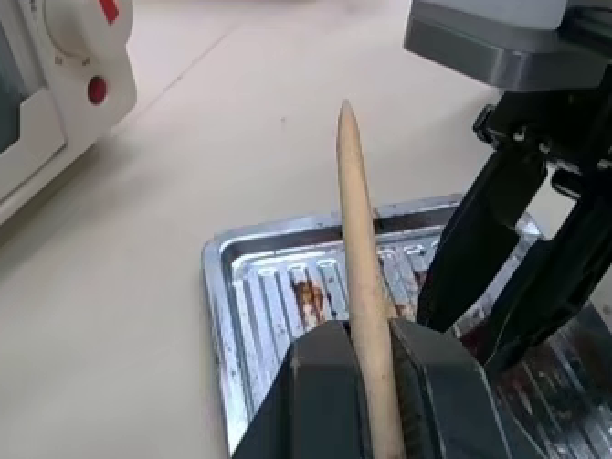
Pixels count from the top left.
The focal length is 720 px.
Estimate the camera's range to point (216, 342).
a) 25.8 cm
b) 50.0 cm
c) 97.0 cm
a)
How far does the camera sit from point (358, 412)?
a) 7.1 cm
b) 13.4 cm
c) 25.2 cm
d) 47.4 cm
a)
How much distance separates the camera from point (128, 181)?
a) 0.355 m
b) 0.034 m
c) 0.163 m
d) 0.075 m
a)
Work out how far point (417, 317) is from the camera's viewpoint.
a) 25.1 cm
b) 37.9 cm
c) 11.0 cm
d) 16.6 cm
a)
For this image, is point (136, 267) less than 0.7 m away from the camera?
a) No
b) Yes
b)
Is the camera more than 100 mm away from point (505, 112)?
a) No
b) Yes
b)
